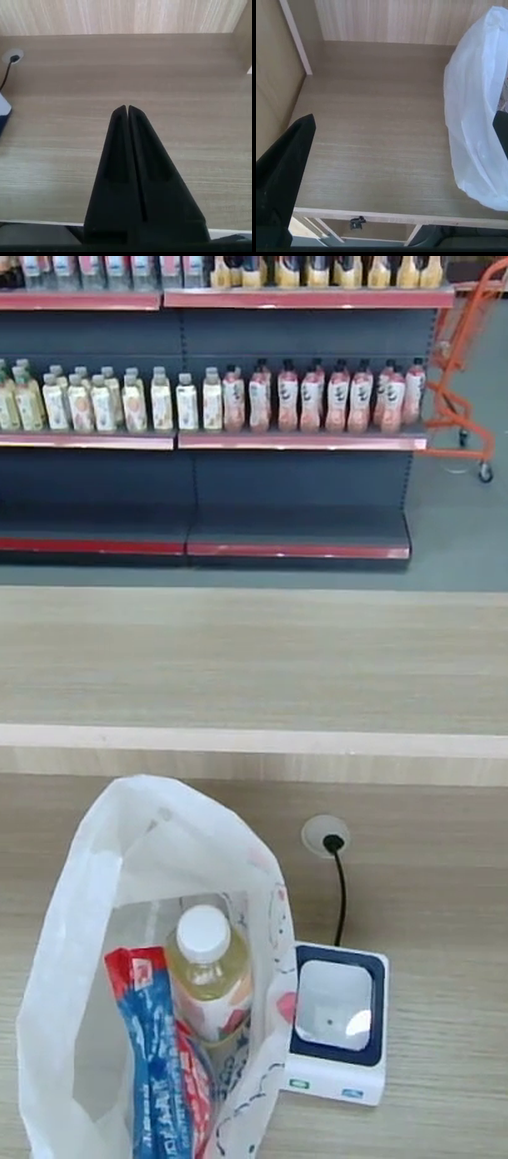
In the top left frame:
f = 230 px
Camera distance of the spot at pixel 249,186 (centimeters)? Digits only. 41.2
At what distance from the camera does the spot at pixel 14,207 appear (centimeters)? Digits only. 36.5
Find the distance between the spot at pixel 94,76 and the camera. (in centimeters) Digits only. 52.6
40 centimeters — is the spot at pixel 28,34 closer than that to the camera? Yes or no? No
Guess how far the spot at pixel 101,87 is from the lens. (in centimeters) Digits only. 51.0
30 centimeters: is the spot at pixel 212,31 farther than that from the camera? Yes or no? Yes
